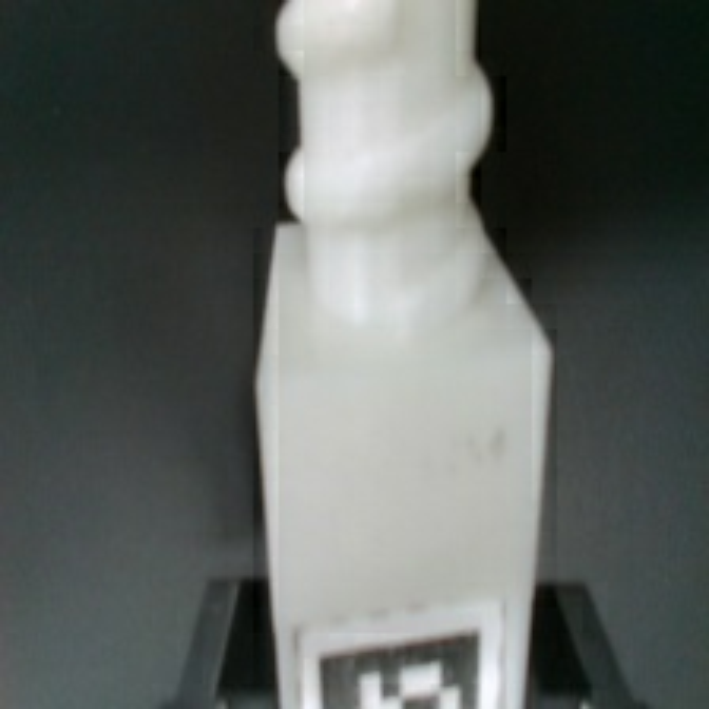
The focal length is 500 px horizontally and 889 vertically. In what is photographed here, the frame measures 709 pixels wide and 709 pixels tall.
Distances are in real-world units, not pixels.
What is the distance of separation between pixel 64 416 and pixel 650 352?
0.440ft

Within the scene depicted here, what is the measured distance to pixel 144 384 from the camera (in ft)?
0.36

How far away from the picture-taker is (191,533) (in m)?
0.12

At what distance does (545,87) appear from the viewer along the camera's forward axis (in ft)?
0.34

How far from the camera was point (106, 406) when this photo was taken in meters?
0.11

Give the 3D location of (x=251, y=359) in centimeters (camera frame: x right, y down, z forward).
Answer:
(-2.4, 0.1, 11.1)

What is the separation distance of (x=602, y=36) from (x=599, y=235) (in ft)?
0.08

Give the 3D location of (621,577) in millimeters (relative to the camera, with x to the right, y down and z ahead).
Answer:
(69, 34, 133)

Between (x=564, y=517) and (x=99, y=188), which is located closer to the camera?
(x=99, y=188)

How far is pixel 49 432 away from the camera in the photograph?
0.367ft

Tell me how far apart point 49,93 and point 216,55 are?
0.107 ft

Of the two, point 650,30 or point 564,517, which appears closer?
point 650,30

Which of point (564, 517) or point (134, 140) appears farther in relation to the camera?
point (564, 517)

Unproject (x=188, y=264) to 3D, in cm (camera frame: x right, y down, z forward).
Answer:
(-3.6, -1.0, 10.5)

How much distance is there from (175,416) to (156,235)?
2.3cm

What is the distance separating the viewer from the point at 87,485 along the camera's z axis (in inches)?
4.55

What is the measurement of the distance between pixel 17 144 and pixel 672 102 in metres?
0.13

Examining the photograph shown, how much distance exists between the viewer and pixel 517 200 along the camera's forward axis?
0.355 ft

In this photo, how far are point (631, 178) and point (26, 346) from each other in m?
0.13

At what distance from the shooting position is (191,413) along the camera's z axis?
0.11m

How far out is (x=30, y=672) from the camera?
126 millimetres
